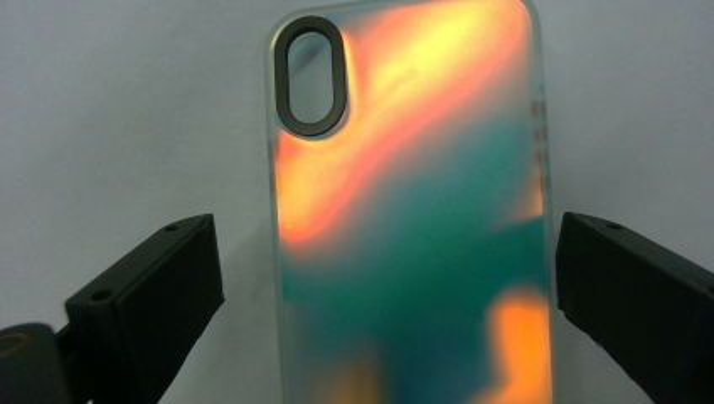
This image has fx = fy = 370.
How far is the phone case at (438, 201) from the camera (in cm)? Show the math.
Real size ≈ 8.0 cm
Endpoints: (271, 203), (547, 201)
Apparent size = √((547 - 271)² + (203 - 201)²) = 276 px
Distance from the camera = focal length × real size / apparent size = 370 × 8.0 / 276 = 10.7 cm
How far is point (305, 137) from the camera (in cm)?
10.9
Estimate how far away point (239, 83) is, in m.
0.114
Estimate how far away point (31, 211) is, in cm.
12.1
